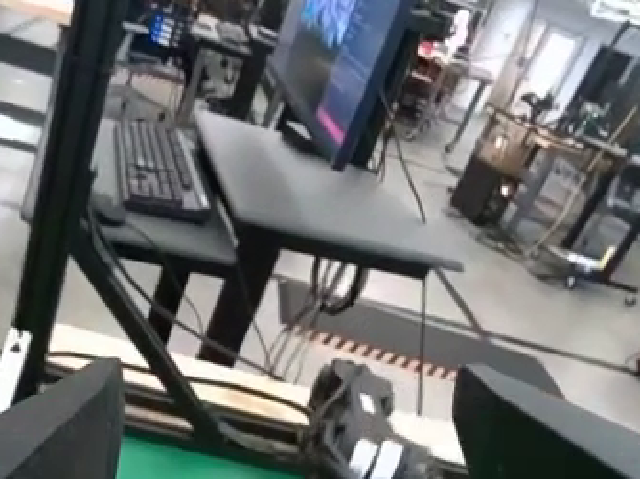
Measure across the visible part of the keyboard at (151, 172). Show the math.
Real size ≈ 15.5 cm
Edges: (119, 172), (198, 172)
Size in pixels = 198 − 119 = 79 px
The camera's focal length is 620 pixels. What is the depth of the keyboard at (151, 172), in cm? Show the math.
Depth = focal length × real size / size in pixels = 620 × 15.5 / 79 = 121.6 cm
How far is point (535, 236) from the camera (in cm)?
495.8
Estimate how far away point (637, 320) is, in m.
4.577
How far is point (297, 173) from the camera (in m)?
1.329
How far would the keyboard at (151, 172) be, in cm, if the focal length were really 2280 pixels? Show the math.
Depth = focal length × real size / size in pixels = 2280 × 15.5 / 79 = 447.3 cm
